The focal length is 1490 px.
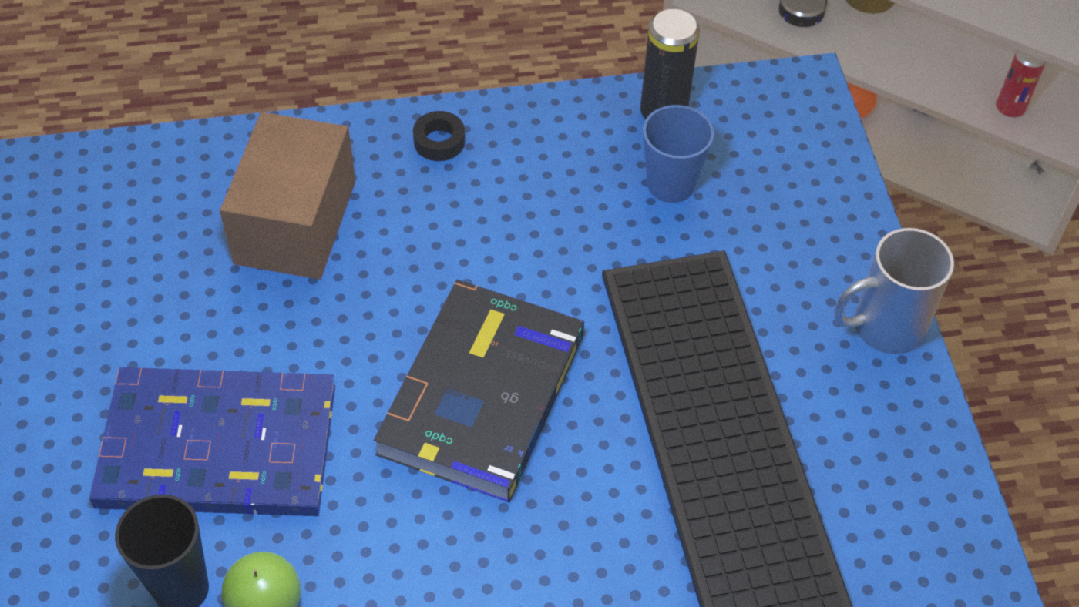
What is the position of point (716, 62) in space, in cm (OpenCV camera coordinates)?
(35.3, -48.2, 296.8)

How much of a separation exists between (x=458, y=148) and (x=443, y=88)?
135.5 centimetres

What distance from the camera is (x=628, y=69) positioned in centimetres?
297.3

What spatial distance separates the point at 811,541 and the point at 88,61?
210.2 centimetres

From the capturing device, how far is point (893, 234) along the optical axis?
1.425m

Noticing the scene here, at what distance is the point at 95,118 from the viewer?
113.14 inches

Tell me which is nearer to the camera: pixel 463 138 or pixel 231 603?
pixel 231 603

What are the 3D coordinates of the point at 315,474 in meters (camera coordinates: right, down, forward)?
(-0.205, 0.157, 1.365)

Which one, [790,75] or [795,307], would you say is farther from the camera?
[790,75]

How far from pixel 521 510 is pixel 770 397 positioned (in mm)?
265

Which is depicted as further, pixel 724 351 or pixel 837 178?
pixel 837 178

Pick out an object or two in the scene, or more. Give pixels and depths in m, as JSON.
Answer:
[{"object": "can", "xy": [669, 60], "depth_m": 1.553}, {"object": "cup", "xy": [679, 140], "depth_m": 1.578}]

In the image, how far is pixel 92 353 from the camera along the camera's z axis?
4.788 feet

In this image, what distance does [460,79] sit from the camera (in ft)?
9.676

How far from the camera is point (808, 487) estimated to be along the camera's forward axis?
54.04 inches

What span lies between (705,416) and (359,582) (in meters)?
0.359

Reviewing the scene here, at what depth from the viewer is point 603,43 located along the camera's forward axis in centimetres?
301.4

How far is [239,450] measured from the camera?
137.8 centimetres
